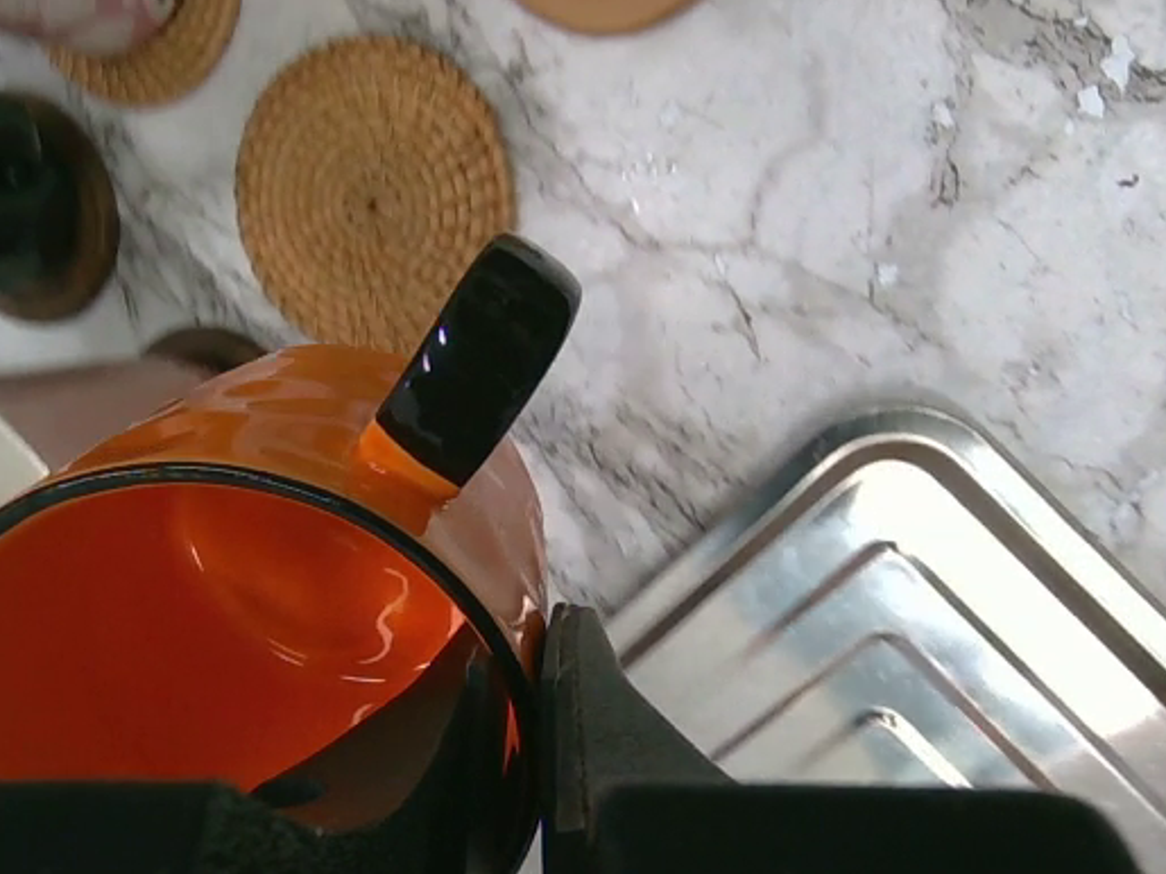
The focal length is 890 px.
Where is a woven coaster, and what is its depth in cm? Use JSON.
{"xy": [372, 177], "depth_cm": 30.2}
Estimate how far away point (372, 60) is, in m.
0.291
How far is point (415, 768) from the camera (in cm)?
8.2
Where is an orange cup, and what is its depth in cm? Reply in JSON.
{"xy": [207, 603], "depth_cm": 15.8}
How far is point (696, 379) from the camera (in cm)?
29.6
